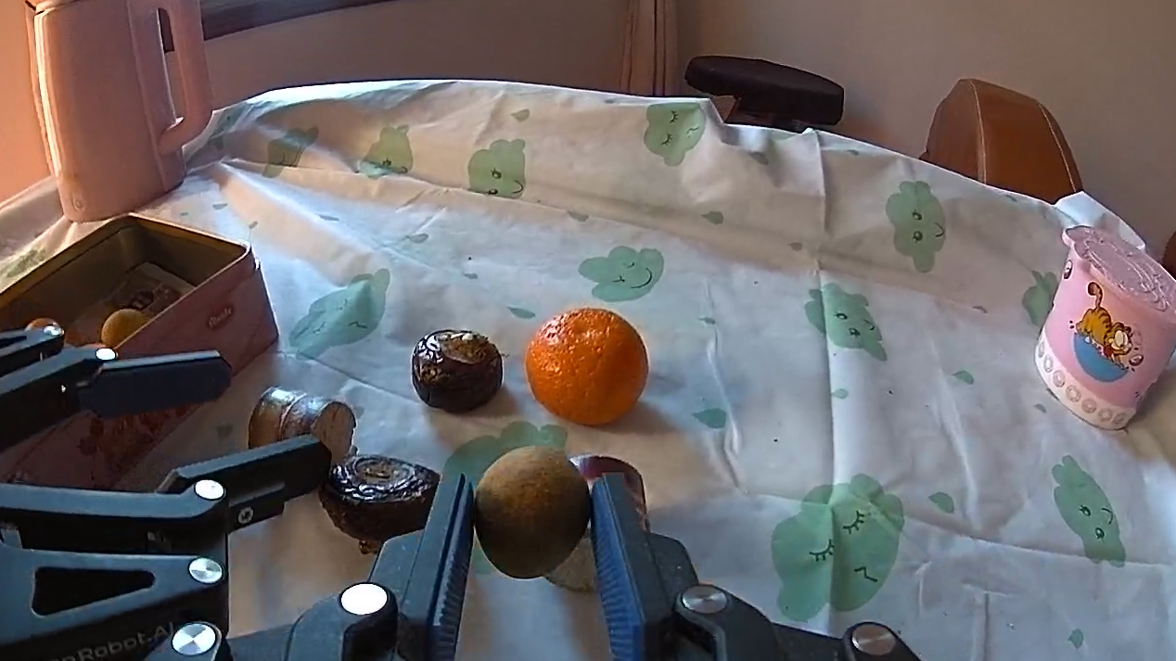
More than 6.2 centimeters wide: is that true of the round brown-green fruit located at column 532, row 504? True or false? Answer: False
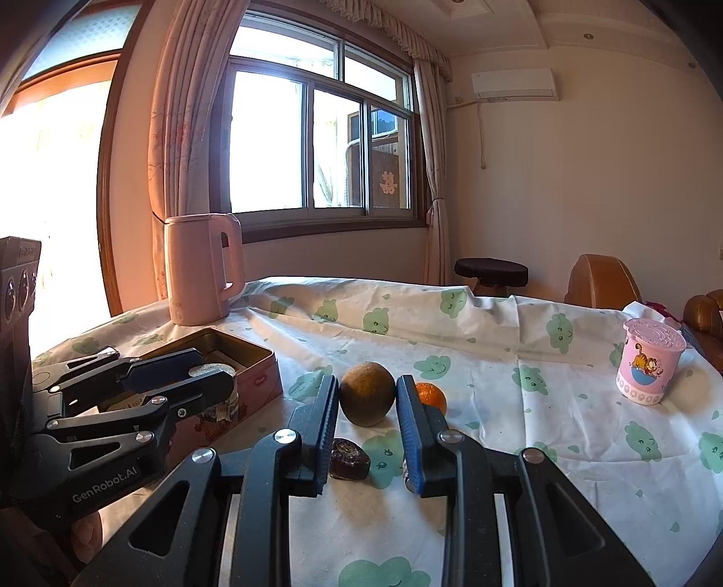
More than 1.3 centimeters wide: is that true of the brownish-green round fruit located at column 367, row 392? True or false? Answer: True
